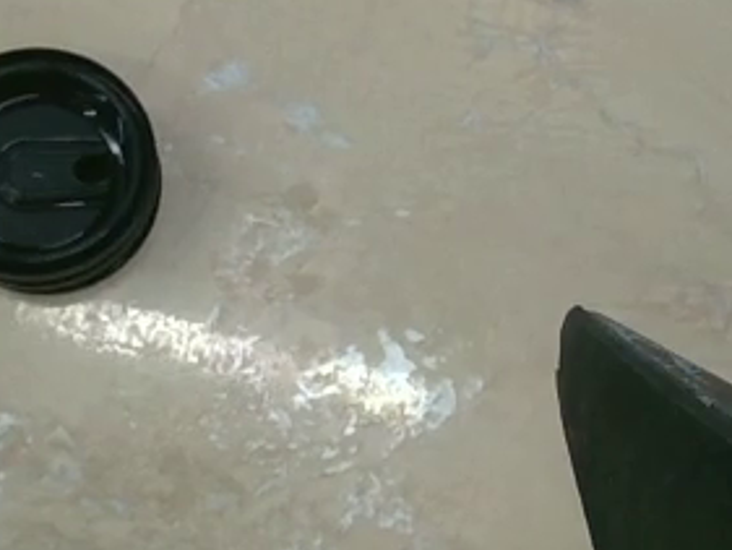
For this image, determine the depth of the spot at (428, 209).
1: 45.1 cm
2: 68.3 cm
1
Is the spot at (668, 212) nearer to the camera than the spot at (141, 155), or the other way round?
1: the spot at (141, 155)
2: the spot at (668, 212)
1
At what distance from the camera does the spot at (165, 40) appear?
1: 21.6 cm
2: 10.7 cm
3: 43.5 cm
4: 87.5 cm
3
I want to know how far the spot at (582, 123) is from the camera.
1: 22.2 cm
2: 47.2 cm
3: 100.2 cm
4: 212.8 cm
2
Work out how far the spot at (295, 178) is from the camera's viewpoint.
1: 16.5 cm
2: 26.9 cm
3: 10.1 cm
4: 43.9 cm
4
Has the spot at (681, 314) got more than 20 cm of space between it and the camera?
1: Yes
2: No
1
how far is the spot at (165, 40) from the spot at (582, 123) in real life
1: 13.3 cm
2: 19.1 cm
2
